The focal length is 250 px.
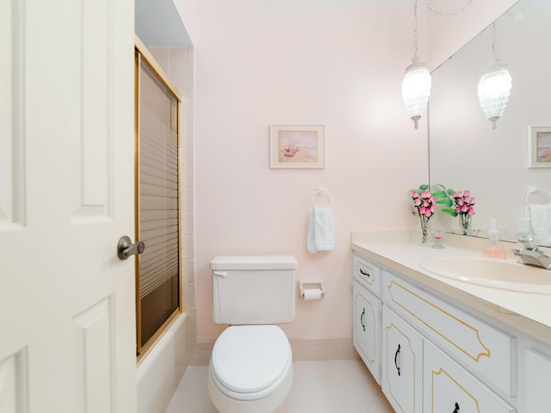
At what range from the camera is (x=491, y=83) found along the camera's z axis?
125 cm

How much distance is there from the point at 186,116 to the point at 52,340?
4.75ft

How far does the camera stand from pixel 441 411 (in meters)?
0.85

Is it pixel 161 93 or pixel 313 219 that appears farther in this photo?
pixel 313 219

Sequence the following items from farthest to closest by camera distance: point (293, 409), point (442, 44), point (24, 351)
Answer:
point (442, 44) > point (293, 409) > point (24, 351)

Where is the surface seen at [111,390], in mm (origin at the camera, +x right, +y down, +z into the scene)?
(-409, 460, 629)

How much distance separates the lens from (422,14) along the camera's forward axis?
173 cm

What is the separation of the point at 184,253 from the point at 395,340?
1.29m

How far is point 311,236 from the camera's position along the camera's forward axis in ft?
5.35

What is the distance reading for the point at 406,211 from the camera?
68.3 inches

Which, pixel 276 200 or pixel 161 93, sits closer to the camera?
pixel 161 93

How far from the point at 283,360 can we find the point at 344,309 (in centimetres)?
79

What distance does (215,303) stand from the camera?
1437 millimetres

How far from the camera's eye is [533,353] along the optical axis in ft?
1.88

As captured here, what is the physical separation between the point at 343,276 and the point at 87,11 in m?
1.71

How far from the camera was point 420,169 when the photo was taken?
1740 millimetres

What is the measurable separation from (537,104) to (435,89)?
74cm

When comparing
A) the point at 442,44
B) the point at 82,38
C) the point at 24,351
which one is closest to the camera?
the point at 24,351

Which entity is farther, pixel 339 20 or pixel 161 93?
pixel 339 20

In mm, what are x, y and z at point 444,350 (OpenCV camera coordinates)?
(574, 488, 843)

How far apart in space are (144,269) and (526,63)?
1.97 meters

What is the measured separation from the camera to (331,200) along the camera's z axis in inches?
66.8

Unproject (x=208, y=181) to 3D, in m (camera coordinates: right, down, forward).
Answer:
(-0.44, -0.17, 1.66)
